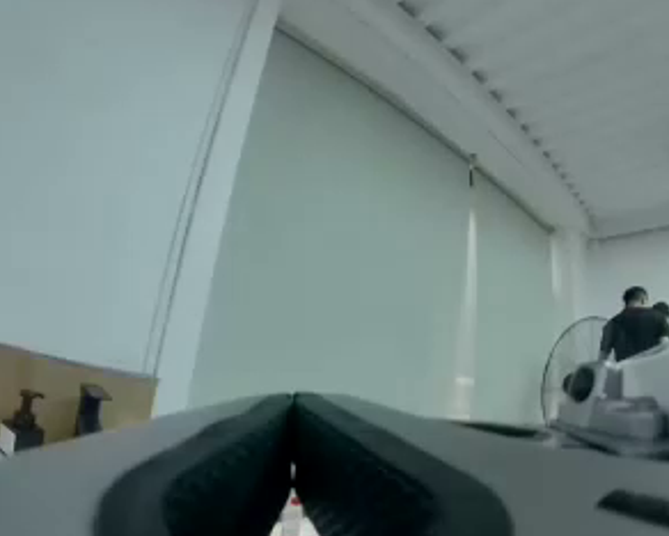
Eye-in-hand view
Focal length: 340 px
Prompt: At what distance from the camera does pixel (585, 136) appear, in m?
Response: Close to 2.281 meters.

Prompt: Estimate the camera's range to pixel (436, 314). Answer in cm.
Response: 191.9 centimeters or so.

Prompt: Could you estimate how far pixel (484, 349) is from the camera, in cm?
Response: I'd estimate 225.9 centimeters.

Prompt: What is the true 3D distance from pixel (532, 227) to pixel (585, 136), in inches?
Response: Estimated: 40.1 inches.

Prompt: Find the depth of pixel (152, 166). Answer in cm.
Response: Pixel (152, 166) sits about 82.7 centimeters away.

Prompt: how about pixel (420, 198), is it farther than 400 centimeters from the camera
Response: No

